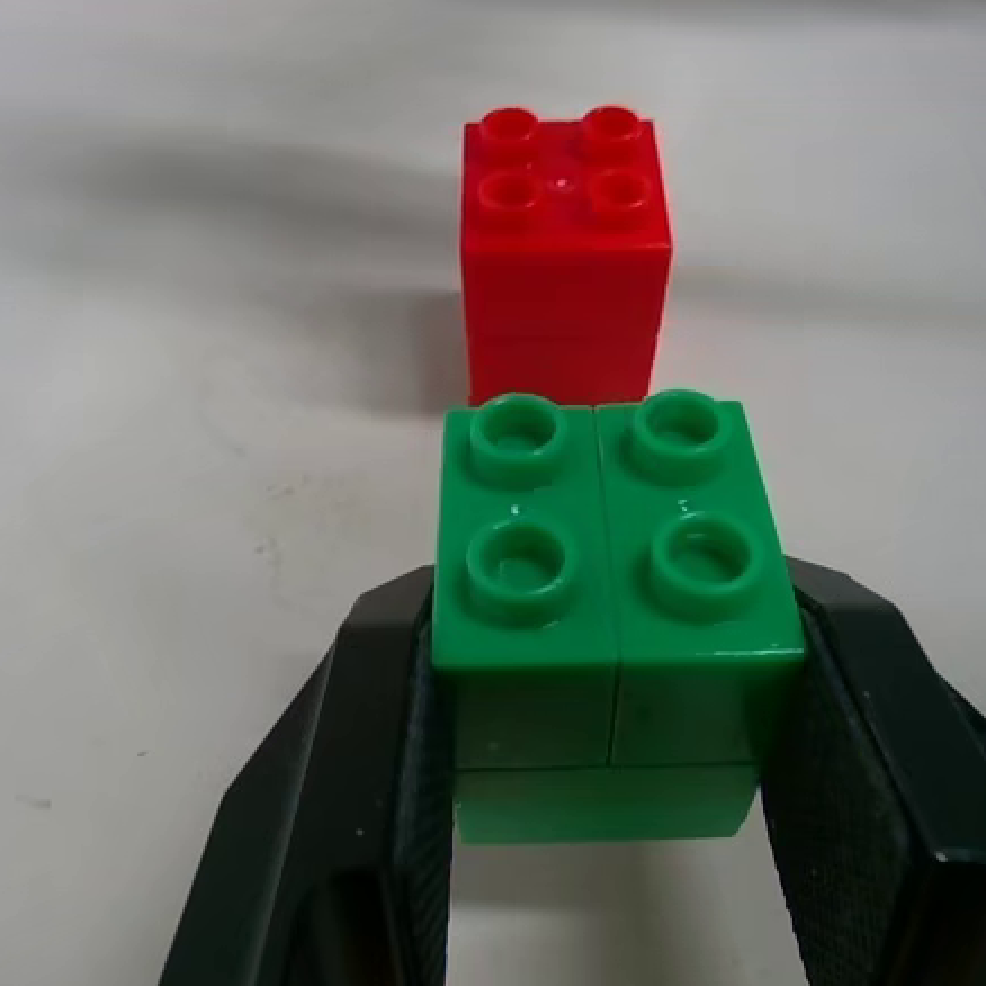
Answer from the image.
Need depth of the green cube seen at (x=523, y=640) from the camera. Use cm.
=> 7.6 centimeters or so.
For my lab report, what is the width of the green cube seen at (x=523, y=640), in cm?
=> 1.6 centimeters
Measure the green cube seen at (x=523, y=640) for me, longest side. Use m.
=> Probably 0.038 meters.
